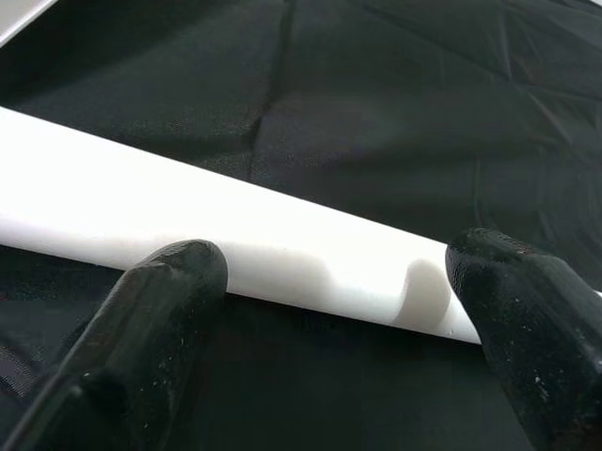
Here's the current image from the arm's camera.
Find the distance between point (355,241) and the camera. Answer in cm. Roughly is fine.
12

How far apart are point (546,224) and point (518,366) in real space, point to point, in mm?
164

